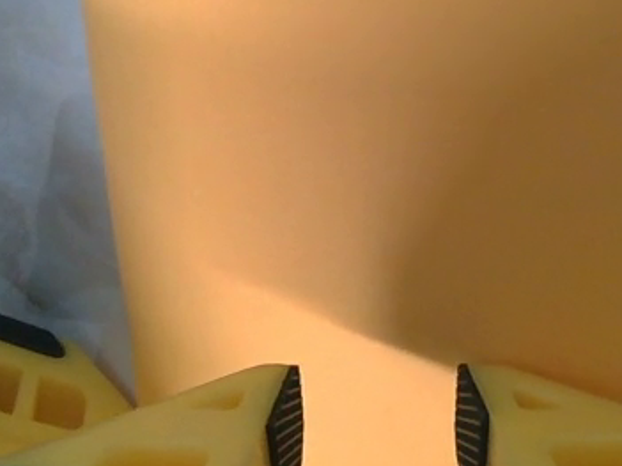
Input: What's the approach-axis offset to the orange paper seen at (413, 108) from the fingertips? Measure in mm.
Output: 17 mm.
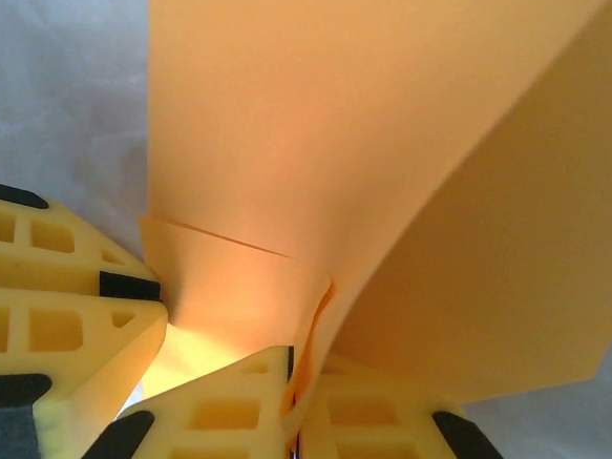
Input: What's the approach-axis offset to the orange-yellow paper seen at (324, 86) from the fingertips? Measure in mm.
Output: 10 mm.
